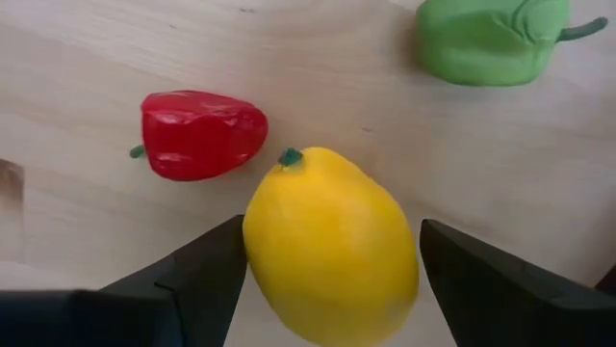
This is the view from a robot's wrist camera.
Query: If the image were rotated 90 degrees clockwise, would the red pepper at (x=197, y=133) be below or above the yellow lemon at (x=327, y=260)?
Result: Above.
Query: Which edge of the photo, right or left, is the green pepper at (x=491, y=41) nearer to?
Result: Right.
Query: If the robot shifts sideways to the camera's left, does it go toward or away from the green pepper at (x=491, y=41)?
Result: Away from.
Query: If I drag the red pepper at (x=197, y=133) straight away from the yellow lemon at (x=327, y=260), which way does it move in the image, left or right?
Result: Left.
